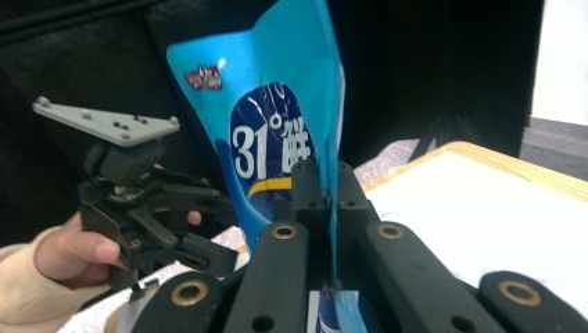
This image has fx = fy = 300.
how far between the point at (461, 82) and the point at (362, 97)
a) 0.20 m
b) 0.39 m
b
Which is closest to the camera between the point at (461, 82) and the point at (89, 92)?
a) the point at (461, 82)
b) the point at (89, 92)
b
Checking: how far is the point at (404, 175) from my camera right now?
a) 0.87 m
b) 0.45 m
b
Could you estimate how far the point at (382, 104) is from the camera?
a) 1.37 m
b) 0.48 m
c) 0.81 m
a
Give me the range from the camera to the point at (373, 93).
a) 2.41 m
b) 1.33 m
c) 4.37 m
b
The point at (362, 97) is how far from the camera?
a) 1.31 m
b) 0.61 m
c) 0.28 m
a
i need the depth for the point at (142, 249)
a) 0.19 m
b) 0.08 m
c) 0.13 m
a
